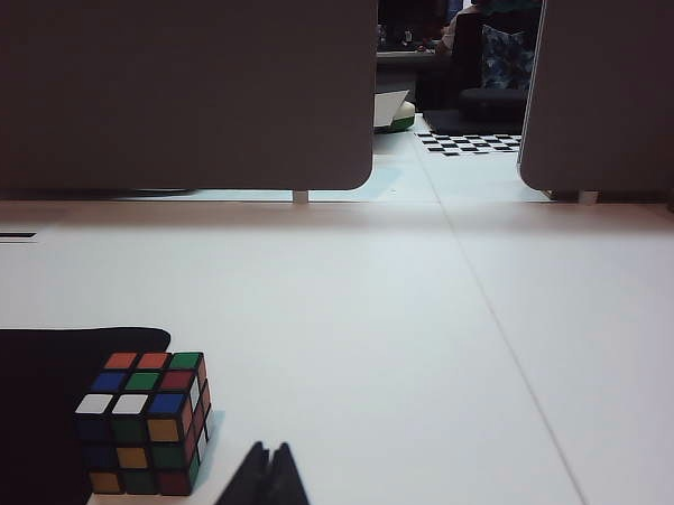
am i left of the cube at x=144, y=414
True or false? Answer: False
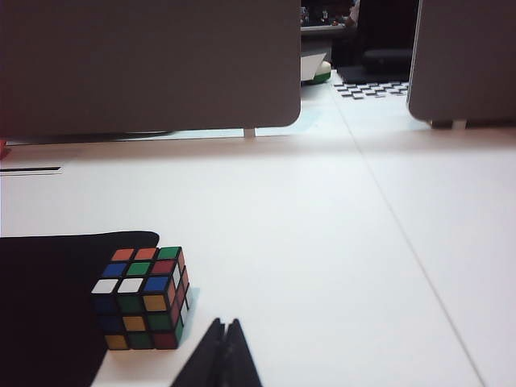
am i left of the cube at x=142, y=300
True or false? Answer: False
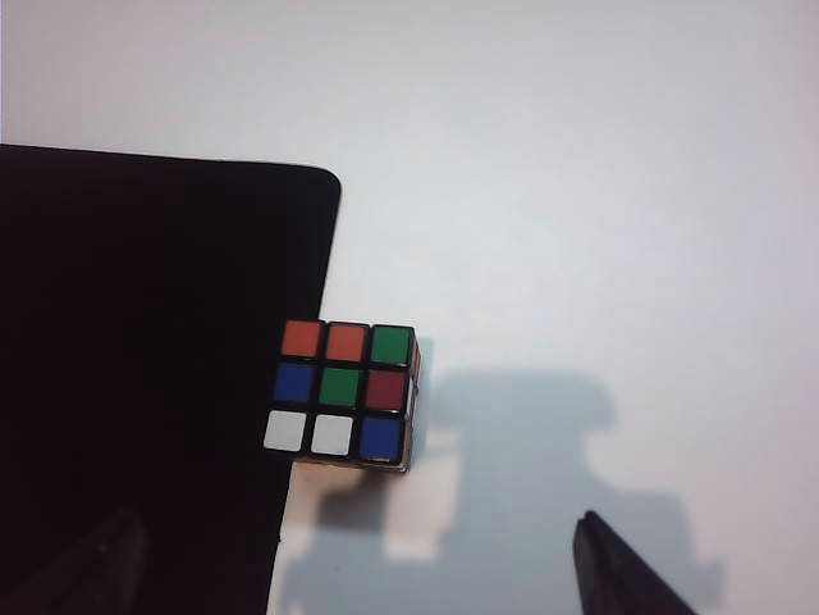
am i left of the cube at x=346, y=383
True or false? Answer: False
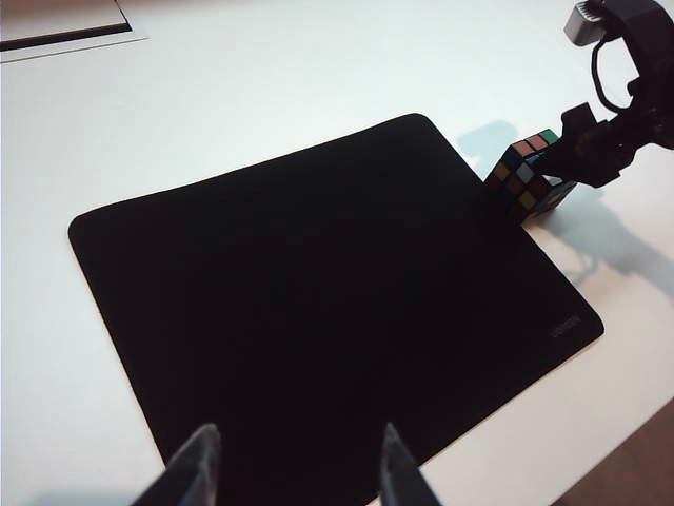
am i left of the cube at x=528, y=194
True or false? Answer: True
